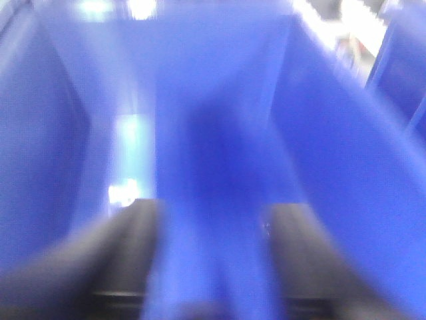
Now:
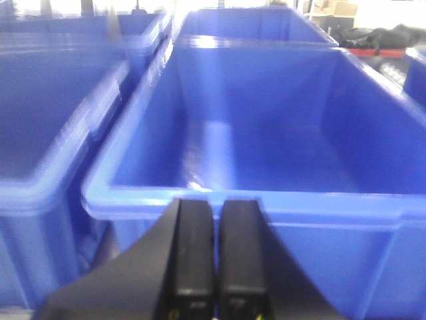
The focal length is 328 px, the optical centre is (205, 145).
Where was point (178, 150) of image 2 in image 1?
[71, 181]
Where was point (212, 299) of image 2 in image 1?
moved
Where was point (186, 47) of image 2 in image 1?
[61, 17]
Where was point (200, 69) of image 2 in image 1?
[92, 49]
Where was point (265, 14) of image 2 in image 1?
out of view
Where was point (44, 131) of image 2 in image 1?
out of view
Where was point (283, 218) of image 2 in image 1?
out of view
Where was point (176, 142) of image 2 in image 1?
[67, 169]
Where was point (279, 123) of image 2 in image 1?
[218, 113]
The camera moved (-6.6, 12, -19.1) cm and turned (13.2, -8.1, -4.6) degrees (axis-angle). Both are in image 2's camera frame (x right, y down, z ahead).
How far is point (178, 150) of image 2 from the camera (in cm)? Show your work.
Match in image 1: (71, 181)
Lens distortion: small
Corrected for the turn = (71, 181) rotated by (-13.2, 8.1, 4.6) degrees = (112, 248)
Shift in y = 248 - 150 = 98 px
Pixels from centre = 248 - 145 = 103 px
Depth = (focal length * move down - pixels from centre * move ahead) / shift = (328 * 12 - 103 * (-19.1)) / 98 = (3936 - (-1967.3)) / 98 = 5903.3 / 98 = 60.2 cm
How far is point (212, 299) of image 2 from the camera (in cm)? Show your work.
Match in image 1: it moved, so can't triangulate
Depth ~ 7.9 cm
